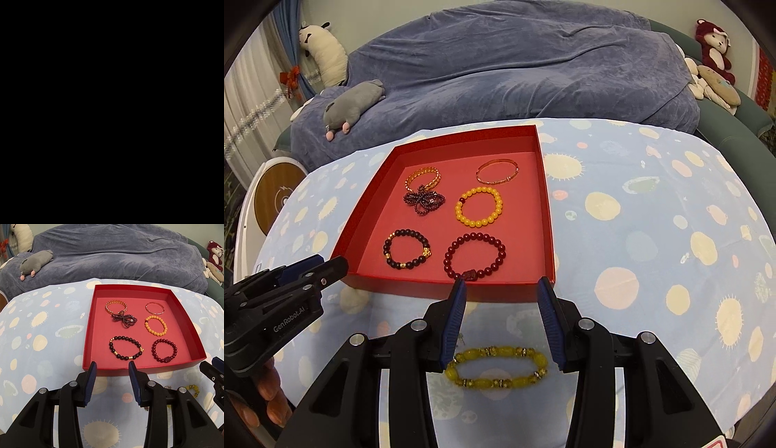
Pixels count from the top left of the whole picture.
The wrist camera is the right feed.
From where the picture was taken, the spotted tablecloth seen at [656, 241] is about 20.1 centimetres away.
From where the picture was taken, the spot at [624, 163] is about 28.6 centimetres away.
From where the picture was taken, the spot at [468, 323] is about 18.4 centimetres away.
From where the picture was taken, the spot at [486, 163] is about 31.3 centimetres away.
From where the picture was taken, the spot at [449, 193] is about 29.0 centimetres away.
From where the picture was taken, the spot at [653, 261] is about 18.8 centimetres away.
